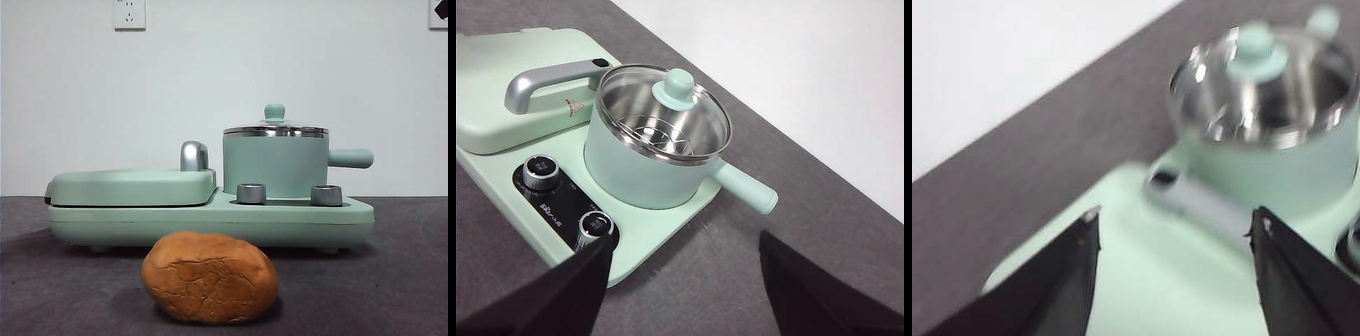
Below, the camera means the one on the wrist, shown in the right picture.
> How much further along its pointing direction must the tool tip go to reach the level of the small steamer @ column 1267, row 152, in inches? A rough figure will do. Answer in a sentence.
The small steamer @ column 1267, row 152 lies ahead of the gripper tips, along the gripper axis, by 9 inches.
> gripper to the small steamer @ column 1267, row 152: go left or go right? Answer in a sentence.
To center on the small steamer @ column 1267, row 152, the arm must translate right.
